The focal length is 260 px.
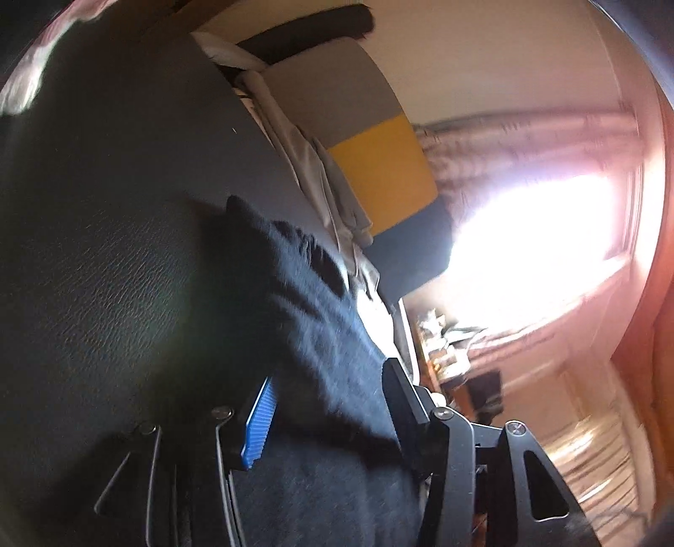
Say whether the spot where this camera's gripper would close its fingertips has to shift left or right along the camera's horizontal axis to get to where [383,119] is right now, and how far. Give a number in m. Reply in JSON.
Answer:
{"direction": "right", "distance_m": 0.191}

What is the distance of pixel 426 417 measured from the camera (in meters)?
0.080

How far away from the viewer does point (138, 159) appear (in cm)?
11.0

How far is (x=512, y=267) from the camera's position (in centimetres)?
130.5

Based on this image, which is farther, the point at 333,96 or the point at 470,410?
the point at 470,410

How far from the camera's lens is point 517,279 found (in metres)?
1.374

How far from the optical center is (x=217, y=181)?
7.34 inches

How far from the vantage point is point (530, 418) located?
2028 millimetres

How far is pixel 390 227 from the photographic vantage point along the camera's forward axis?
0.986 meters

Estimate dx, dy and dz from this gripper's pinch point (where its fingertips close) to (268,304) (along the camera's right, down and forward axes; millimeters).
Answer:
(-35, -28, 14)

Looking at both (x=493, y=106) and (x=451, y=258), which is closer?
(x=493, y=106)

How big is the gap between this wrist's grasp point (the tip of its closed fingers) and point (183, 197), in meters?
0.138

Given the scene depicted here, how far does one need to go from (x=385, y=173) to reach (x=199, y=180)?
0.848 m

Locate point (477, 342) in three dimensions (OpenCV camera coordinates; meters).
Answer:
(1.060, 0.359, 1.638)

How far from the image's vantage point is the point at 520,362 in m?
2.007

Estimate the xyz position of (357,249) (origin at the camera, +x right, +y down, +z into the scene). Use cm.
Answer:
(9.4, -15.3, 90.2)

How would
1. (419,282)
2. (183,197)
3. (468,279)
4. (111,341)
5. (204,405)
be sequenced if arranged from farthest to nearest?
1. (468,279)
2. (419,282)
3. (183,197)
4. (204,405)
5. (111,341)

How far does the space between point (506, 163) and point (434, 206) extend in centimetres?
44.1

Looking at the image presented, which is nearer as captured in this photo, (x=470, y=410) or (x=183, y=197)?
(x=183, y=197)

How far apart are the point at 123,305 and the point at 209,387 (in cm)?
5.8

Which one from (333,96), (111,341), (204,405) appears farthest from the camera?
(333,96)

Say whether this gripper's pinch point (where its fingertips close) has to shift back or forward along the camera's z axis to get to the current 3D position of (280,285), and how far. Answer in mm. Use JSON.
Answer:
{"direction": "forward", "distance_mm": 23}

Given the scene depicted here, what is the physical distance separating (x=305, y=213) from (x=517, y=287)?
5.525ft

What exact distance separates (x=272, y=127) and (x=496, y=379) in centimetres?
273.7

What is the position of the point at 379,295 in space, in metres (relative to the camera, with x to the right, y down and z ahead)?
(0.209, 0.011, 1.089)

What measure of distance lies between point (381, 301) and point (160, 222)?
3.122ft

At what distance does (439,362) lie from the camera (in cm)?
150.1
